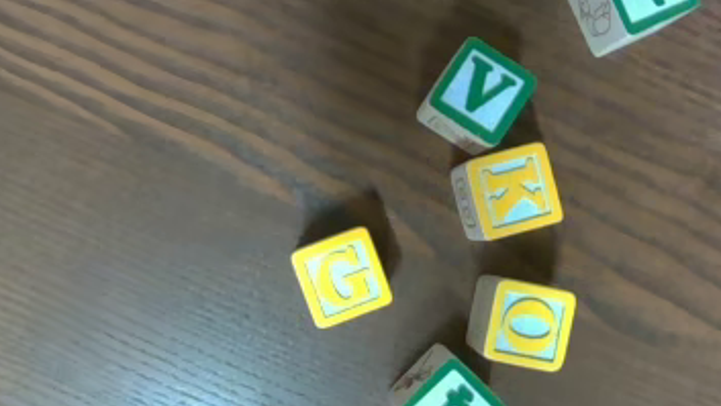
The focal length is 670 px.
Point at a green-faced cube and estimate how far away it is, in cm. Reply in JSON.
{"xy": [481, 94], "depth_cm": 24.1}
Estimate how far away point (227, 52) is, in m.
0.272
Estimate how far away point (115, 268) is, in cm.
27.4
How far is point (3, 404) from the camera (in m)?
0.276
